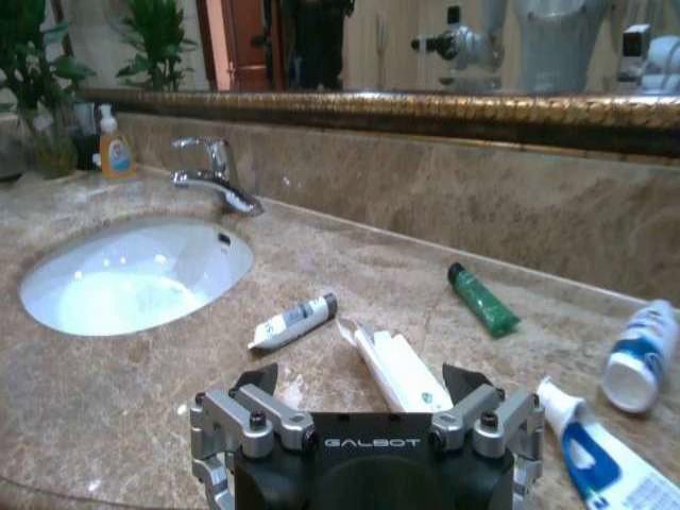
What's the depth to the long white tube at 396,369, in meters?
Roughly 0.334 m
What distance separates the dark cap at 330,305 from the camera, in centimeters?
Roughly 42.5 cm
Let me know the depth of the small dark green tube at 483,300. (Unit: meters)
Roughly 0.409 m
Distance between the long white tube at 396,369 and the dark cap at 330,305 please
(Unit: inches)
Roughly 4.7 in
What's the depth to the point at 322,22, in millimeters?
Roughly 1572 mm
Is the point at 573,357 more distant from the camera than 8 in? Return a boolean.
True
